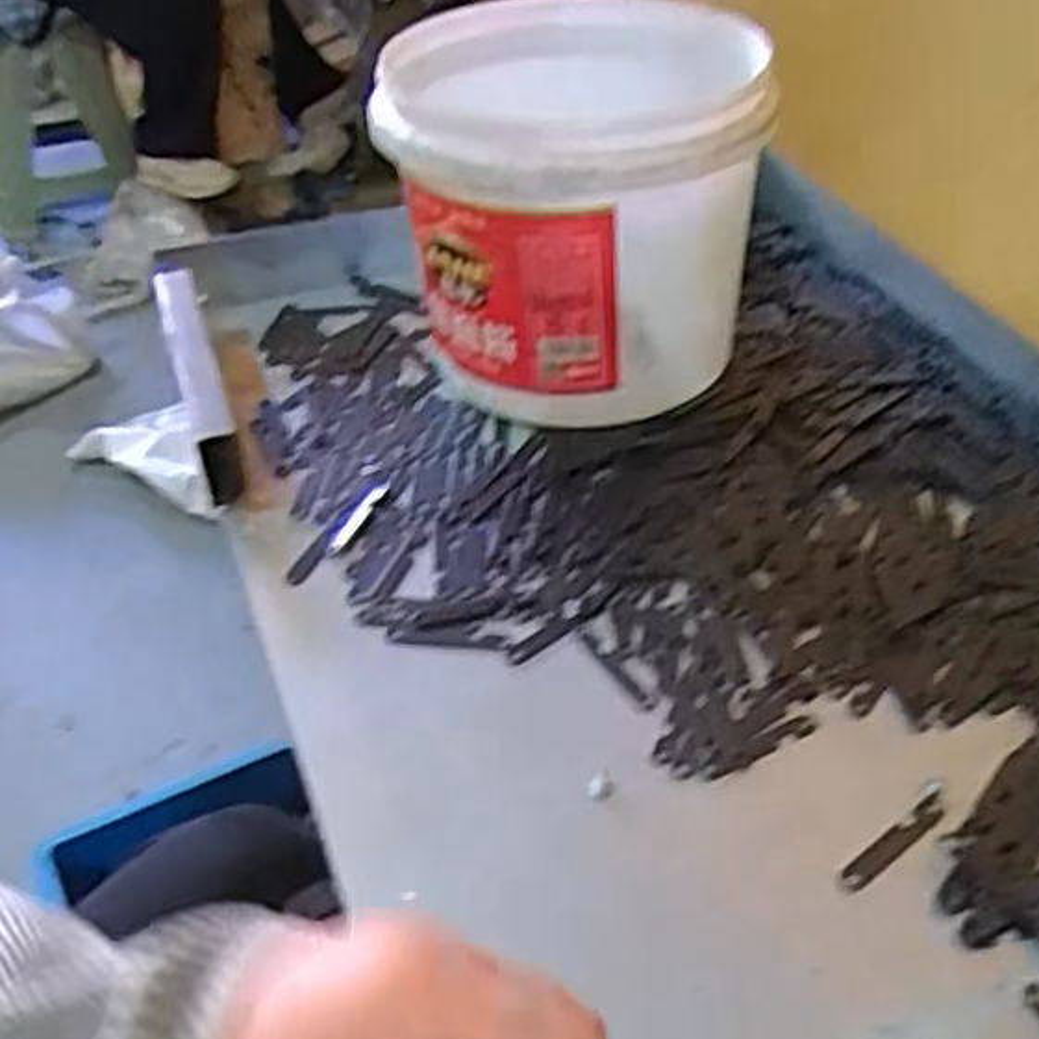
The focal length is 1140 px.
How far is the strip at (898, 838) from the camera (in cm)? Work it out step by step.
Endpoints: (844, 890), (943, 793)
True size ≈ 4.7 cm
Apparent size = √((943 - 844)² + (890 - 793)²) = 139 px
Distance = focal length · true size / apparent size = 1140 · 4.7 / 139 = 38.5 cm
